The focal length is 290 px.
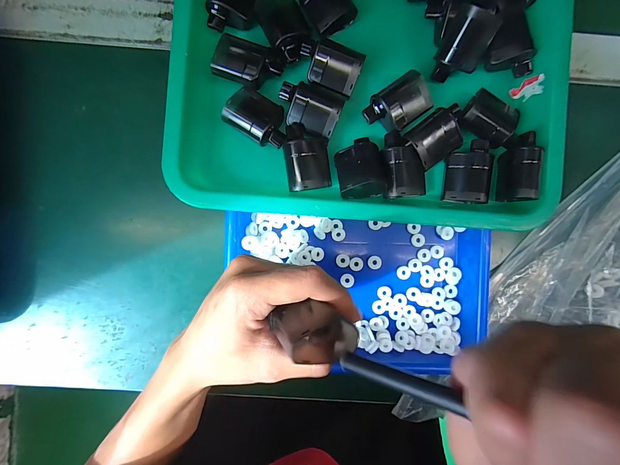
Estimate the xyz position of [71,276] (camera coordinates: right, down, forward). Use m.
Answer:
(-0.242, 0.045, 0.298)

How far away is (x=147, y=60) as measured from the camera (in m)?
0.300

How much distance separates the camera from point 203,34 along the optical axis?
0.255 meters

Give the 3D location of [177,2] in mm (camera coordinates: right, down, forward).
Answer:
(-107, -186, 238)

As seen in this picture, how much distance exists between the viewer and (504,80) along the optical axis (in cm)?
27.4

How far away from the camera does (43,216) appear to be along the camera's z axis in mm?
300

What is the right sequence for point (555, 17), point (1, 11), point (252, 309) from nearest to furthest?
1. point (252, 309)
2. point (555, 17)
3. point (1, 11)

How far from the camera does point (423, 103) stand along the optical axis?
25.3cm

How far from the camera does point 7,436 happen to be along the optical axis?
1.020 metres

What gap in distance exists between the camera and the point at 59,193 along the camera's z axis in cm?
29.9

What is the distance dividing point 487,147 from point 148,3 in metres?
0.357

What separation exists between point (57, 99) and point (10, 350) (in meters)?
0.254

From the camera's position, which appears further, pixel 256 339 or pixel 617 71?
pixel 617 71

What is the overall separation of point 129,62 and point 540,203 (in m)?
0.407

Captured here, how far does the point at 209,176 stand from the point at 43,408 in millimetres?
1379

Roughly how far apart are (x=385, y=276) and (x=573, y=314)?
7.74 inches

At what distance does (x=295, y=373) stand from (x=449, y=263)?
0.669 feet

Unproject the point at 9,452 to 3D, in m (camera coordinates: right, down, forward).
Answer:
(-1.048, 0.768, 1.025)

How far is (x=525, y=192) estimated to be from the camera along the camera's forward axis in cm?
24.0

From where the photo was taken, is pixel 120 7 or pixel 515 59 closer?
pixel 515 59

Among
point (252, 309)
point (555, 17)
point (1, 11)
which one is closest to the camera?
point (252, 309)

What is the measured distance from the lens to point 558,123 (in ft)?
0.803

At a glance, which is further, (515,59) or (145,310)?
(145,310)
